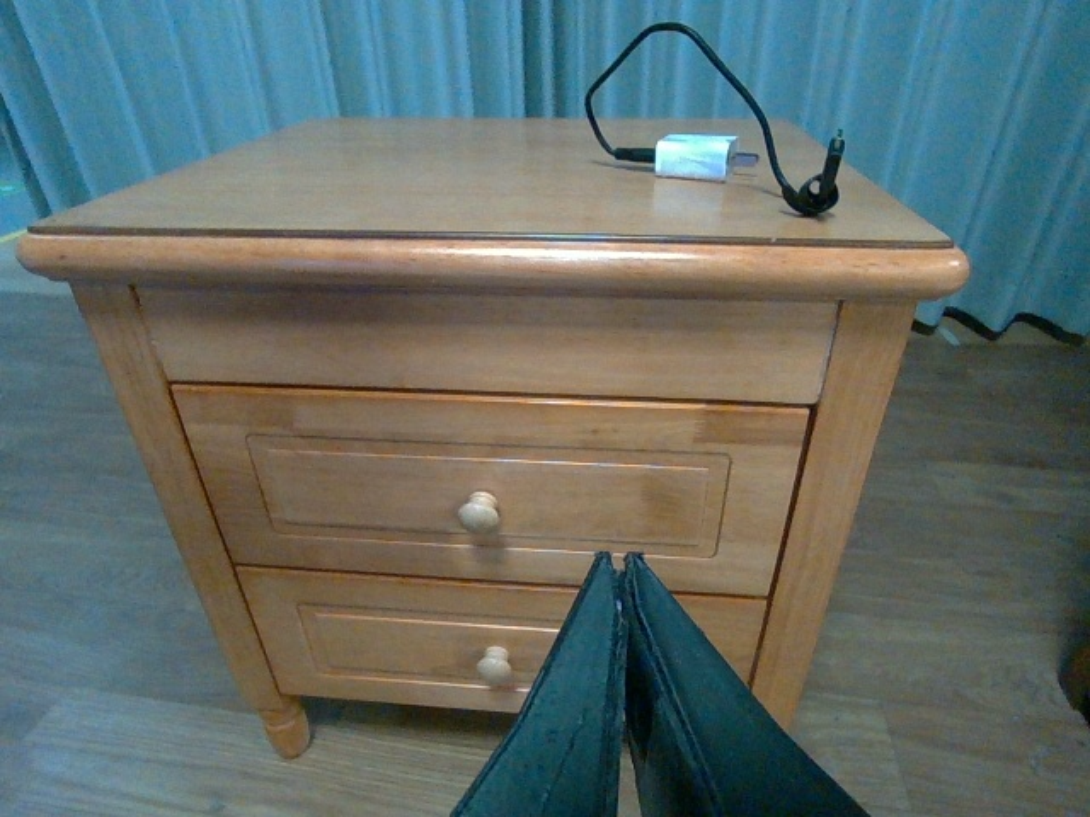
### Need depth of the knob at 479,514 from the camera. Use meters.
I'd estimate 0.409 meters.

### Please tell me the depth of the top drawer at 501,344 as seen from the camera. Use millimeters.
367 millimeters or so.

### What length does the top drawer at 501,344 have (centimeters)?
Roughly 37.5 centimeters.

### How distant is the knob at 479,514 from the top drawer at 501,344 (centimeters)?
Somewhere around 10.8 centimeters.

